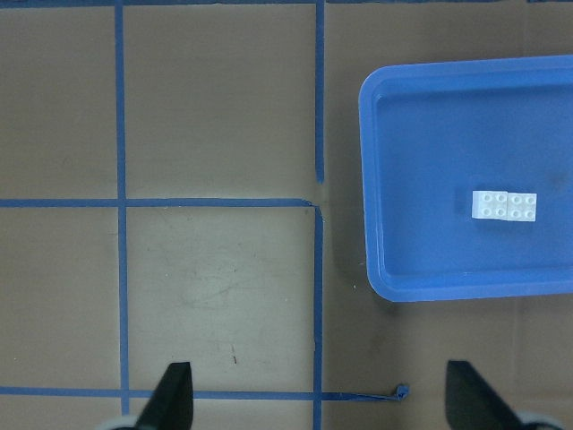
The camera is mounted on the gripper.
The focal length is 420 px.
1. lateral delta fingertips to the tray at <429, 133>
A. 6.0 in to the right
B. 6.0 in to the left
A.
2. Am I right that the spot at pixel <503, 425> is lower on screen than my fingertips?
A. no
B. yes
B.
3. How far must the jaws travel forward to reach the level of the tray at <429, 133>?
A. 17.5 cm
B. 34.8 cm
B.
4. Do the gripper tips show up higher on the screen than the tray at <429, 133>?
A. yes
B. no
B.
